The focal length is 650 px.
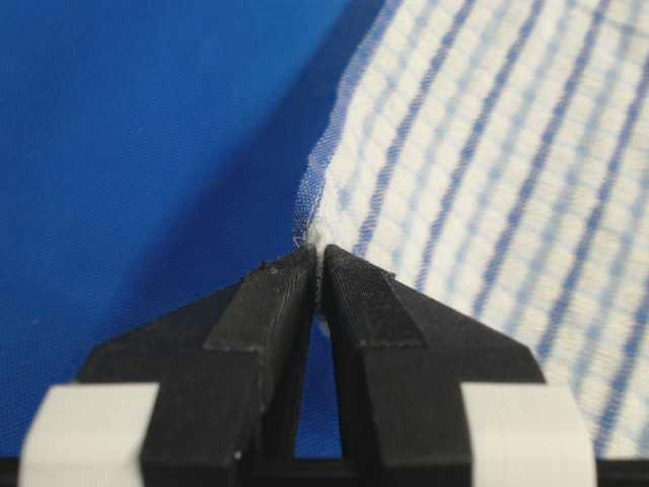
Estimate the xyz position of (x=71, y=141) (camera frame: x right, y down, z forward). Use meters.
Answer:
(-0.095, -0.039, 0.253)

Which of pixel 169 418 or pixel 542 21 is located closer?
pixel 169 418

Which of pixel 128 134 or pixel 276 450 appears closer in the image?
pixel 276 450

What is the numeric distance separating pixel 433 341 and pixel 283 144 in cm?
16.6

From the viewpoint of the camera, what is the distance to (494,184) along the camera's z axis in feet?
0.783

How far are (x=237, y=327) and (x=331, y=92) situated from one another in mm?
175

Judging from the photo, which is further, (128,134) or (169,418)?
(128,134)

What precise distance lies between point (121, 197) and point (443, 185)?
119mm

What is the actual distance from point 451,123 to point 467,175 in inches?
0.87

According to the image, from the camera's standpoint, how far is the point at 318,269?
0.155 meters

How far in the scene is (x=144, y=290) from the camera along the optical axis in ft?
0.744

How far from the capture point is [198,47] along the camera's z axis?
0.889ft

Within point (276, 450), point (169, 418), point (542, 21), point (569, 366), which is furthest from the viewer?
point (542, 21)

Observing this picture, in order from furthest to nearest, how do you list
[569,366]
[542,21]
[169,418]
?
[542,21] → [569,366] → [169,418]

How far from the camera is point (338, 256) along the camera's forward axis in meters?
0.154

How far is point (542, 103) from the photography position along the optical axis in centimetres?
25.3

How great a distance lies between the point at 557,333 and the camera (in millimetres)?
218

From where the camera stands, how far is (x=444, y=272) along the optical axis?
0.224m

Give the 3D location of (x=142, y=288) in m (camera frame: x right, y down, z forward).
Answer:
(-0.060, 0.017, 0.227)

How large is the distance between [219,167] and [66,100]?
0.070 m

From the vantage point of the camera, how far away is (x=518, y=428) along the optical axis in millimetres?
76

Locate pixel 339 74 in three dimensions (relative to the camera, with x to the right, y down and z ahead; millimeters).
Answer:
(10, -68, 265)

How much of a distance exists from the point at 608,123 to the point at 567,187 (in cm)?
3.5
